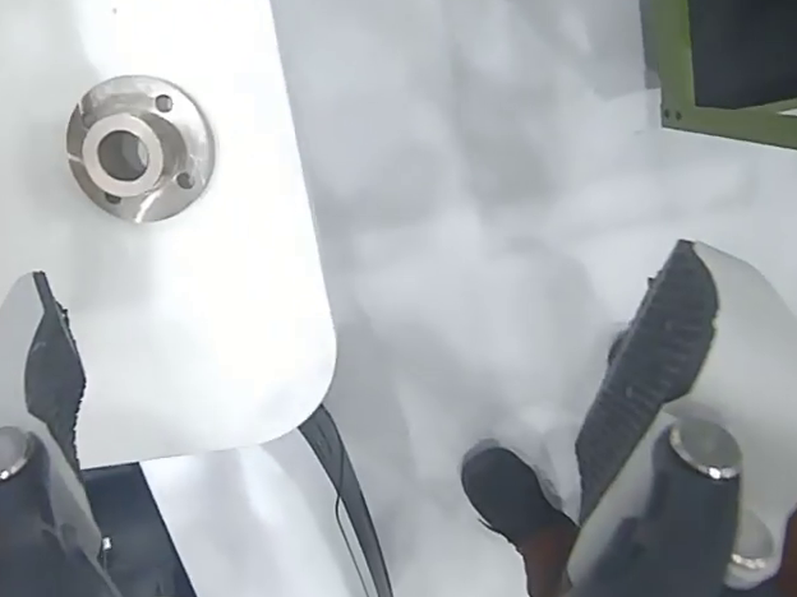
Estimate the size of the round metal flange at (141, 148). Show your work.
Physical span ≈ 5.4 cm
Opposite edges: (67, 148), (213, 148)
Span in the image = 213 - 67 = 146 px
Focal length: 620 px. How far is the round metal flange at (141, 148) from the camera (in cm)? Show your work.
Distance = focal length × physical span / span in the image = 620 × 5.4 / 146 = 22.9 cm
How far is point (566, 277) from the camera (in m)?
0.890
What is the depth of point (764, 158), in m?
0.845
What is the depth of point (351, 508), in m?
0.962
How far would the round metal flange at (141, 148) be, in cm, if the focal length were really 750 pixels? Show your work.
Distance = focal length × physical span / span in the image = 750 × 5.4 / 146 = 27.7 cm
